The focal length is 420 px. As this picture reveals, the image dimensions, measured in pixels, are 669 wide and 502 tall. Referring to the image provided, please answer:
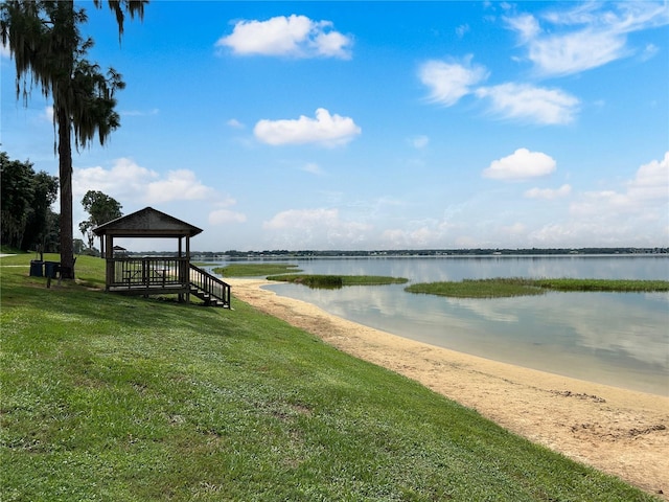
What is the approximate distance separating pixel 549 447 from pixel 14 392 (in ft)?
29.3

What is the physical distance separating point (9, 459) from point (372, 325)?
23.5 metres

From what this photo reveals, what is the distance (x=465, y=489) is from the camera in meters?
4.99

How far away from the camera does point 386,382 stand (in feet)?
32.9

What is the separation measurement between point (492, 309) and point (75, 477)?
3414cm

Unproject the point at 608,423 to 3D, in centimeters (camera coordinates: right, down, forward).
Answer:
(651, 408, 995)

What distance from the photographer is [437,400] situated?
9539mm

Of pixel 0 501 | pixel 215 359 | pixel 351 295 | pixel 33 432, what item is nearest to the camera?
pixel 0 501

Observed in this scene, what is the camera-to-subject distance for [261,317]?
19125 millimetres

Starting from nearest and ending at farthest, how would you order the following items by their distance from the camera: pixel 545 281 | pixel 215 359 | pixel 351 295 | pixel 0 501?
pixel 0 501
pixel 215 359
pixel 351 295
pixel 545 281

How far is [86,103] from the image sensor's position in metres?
18.7

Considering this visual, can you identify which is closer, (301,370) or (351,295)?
(301,370)

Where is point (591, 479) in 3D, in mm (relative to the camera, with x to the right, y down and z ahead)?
(3716, 3307, 6070)

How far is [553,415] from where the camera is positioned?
10242 mm

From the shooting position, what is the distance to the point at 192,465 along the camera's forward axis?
4422 mm

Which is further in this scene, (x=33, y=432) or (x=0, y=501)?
(x=33, y=432)

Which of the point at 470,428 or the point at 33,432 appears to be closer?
the point at 33,432

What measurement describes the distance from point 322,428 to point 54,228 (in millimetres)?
91135

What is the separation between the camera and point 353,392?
7734mm

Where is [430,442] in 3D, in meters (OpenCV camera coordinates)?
(1.39, 2.78, 6.08)

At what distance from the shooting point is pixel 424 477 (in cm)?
504

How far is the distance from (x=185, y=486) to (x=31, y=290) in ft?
39.6

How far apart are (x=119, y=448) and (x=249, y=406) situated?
194 centimetres
